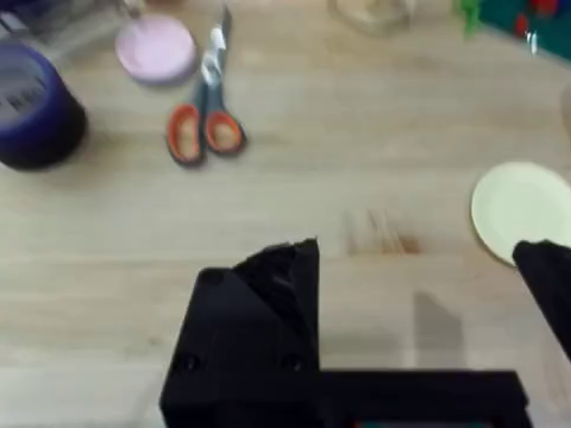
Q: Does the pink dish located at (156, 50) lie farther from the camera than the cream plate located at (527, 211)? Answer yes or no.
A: yes
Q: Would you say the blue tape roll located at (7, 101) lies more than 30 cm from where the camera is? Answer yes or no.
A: yes
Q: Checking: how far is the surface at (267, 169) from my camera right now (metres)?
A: roughly 0.449 m
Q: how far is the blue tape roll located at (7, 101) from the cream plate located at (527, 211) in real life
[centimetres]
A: roughly 52.1 cm
